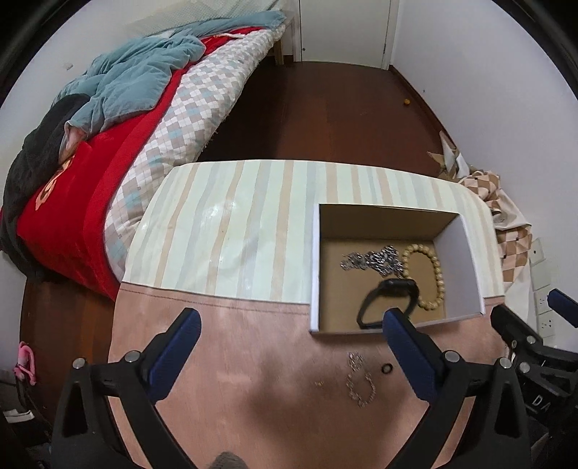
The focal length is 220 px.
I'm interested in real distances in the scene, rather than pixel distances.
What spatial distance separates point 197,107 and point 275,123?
74.7 centimetres

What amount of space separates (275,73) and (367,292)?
1.945m

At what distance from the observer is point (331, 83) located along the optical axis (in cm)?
132.6

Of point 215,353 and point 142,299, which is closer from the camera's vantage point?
point 215,353

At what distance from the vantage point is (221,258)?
26.8cm

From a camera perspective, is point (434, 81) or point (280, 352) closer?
point (280, 352)

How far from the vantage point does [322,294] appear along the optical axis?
244mm

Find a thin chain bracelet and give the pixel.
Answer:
(360, 388)

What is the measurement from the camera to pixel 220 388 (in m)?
0.201

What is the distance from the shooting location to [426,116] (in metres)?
1.138

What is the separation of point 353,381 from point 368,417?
52 millimetres

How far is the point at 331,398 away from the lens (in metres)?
0.193

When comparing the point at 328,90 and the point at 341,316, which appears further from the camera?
the point at 328,90

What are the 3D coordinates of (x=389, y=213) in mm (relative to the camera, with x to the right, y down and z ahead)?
(104, -33, 216)

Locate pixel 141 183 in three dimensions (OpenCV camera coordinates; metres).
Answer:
(-0.258, -0.105, 0.310)

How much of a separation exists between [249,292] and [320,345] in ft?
0.331

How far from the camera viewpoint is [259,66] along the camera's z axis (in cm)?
155.9

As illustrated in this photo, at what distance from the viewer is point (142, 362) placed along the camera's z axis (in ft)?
0.197
